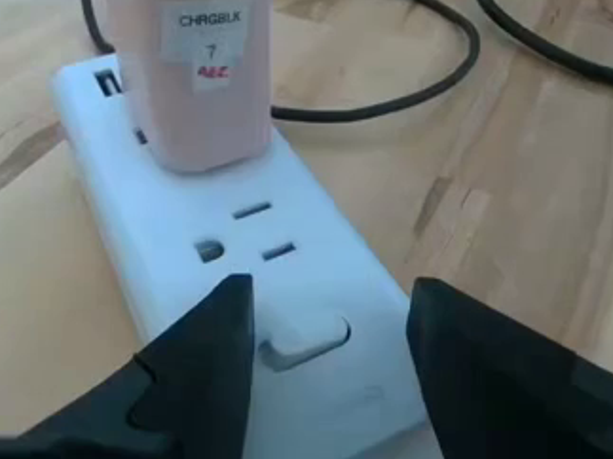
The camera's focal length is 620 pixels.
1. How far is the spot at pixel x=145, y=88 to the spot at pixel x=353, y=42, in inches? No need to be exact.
6 inches
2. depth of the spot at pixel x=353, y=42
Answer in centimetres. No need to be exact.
25 centimetres
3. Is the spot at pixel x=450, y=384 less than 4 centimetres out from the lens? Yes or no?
No
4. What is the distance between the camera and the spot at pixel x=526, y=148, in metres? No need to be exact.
0.21 metres
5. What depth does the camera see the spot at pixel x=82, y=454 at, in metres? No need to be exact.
0.03 metres
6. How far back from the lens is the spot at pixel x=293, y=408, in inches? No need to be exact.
4 inches
